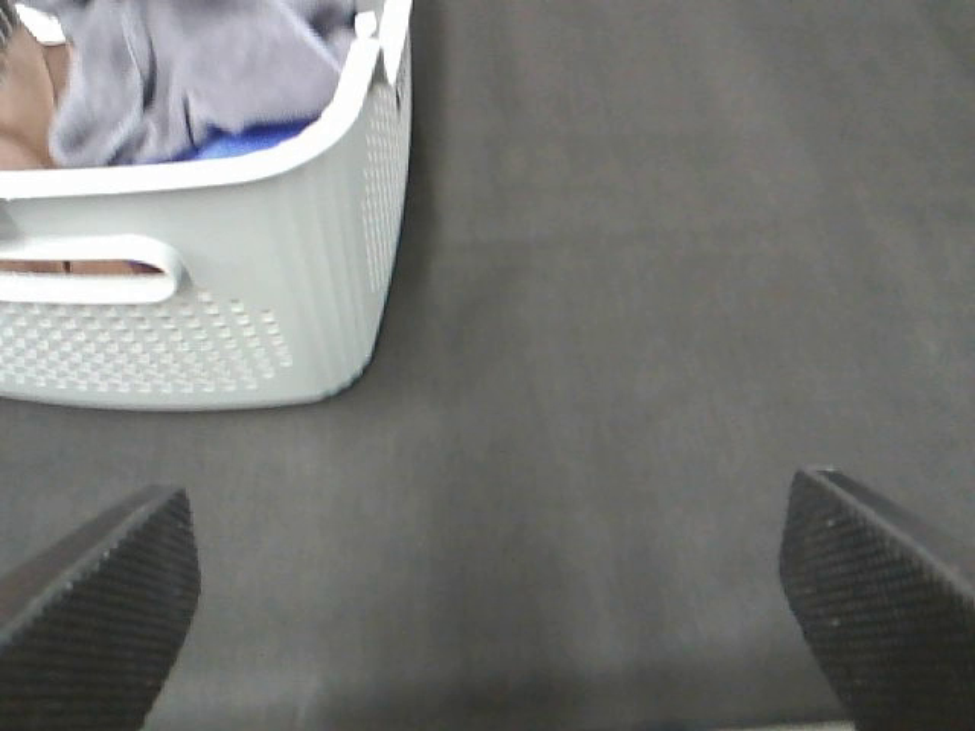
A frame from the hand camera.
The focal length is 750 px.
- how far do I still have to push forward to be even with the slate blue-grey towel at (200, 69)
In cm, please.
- ~33.2 centimetres
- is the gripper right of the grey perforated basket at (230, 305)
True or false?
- true
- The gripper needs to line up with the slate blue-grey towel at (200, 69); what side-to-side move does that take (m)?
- left 0.148 metres
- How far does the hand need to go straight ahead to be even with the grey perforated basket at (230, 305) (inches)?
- ~7.6 inches
